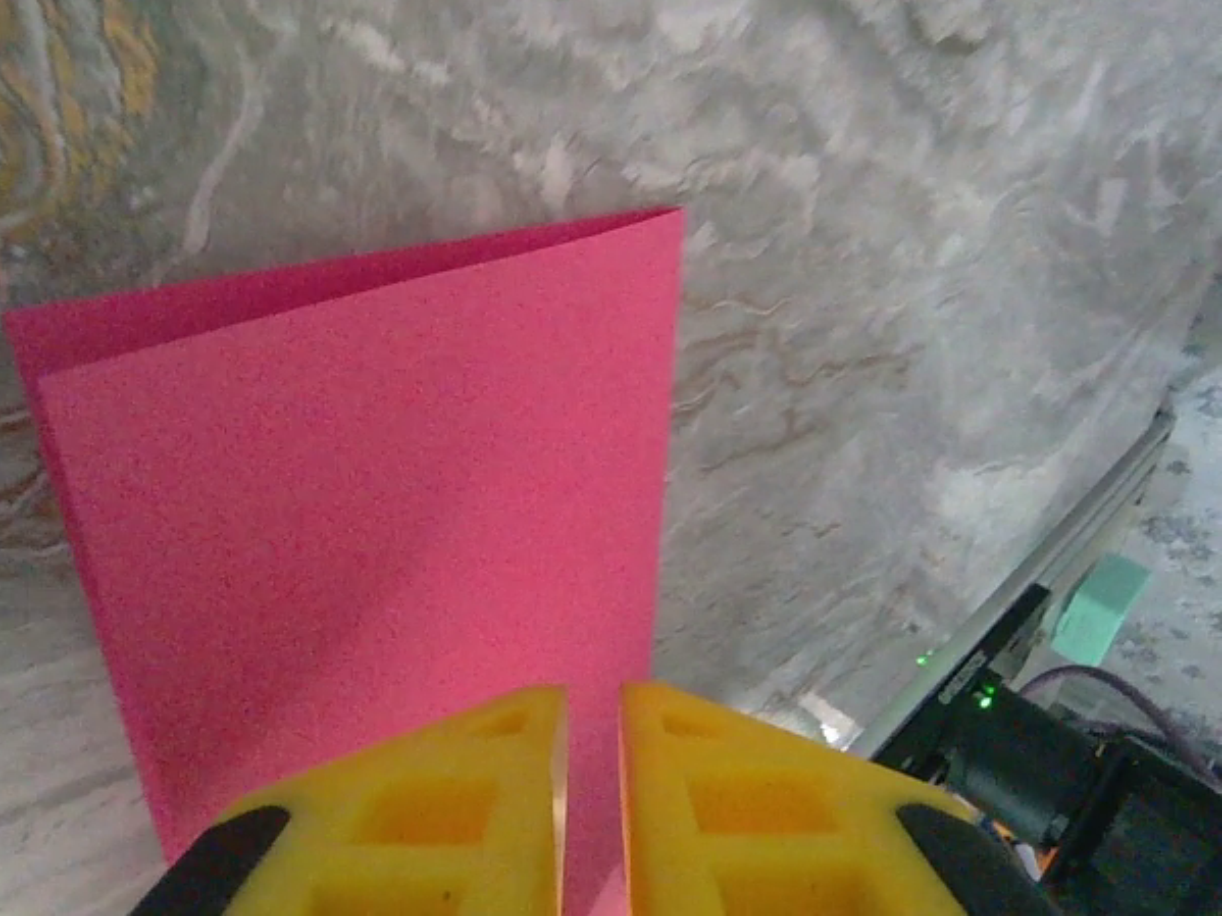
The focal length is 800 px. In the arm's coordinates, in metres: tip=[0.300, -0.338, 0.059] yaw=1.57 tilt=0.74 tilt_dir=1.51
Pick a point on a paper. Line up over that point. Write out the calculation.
Paper: pixel (362, 482)
Where the gripper would land: (414, 575)
Offset right in the picture: about -0.006 m
Offset up in the picture: about 0.019 m
Picture right, in the arm's axes = (cos(yaw), sin(yaw)) = (cos(1.57), sin(1.57)) = (0.001, 1.000)
Picture up, in the arm's axes = (-sin(yaw), cos(yaw)) = (-1.000, 0.001)
Move = offset right * picture right + offset up * picture up = -0.006 * (0.001, 1.000) + 0.019 * (-1.000, 0.001) = (-0.019, -0.006) m
New position = tip + move = (0.300, -0.338) + (-0.019, -0.006) = (0.281, -0.344) m
Length of the move = sqrt((-0.019)^2 + (-0.006)^2) = 0.01992 m
Already lined up (within 0.02 m)? 0.01992 < 0.02, so yes
